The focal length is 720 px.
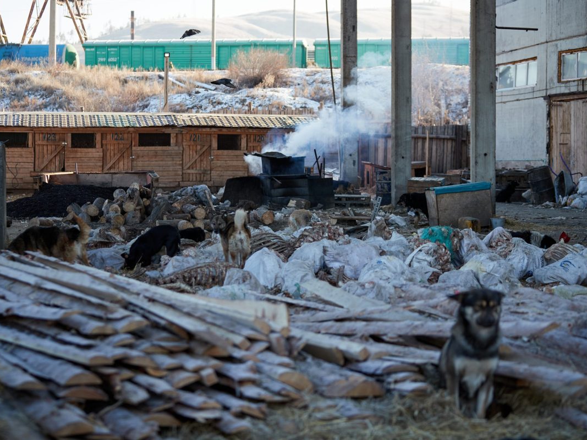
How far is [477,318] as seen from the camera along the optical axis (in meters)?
4.43

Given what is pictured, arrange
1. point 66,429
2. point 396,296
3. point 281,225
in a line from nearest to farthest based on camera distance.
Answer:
point 66,429 < point 396,296 < point 281,225

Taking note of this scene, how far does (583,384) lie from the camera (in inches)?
184

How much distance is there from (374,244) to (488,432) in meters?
7.11

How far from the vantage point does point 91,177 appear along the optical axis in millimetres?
24768

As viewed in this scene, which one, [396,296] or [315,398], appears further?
[396,296]

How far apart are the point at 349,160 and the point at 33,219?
12.5m

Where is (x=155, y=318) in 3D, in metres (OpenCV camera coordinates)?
(-0.93, 0.66, 4.84)

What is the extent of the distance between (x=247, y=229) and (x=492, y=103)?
31.3 ft

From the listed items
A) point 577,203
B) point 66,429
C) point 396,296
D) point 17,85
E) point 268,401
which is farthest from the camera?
point 17,85

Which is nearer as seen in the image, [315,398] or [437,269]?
[315,398]

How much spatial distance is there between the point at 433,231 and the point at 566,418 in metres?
7.37

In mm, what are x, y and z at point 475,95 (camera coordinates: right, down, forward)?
(4536, -3113, 18097)

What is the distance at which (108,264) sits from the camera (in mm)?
11636

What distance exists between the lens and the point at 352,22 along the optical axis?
24.4 metres

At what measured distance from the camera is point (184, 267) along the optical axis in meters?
10.1

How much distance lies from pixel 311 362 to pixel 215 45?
57.0 m

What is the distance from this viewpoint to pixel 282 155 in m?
23.2

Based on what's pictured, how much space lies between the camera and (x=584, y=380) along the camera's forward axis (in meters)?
4.66

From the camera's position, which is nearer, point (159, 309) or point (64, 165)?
point (159, 309)

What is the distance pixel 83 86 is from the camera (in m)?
51.8

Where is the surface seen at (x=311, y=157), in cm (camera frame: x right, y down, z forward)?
(77, -266, 3080)

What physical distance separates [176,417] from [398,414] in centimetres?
138
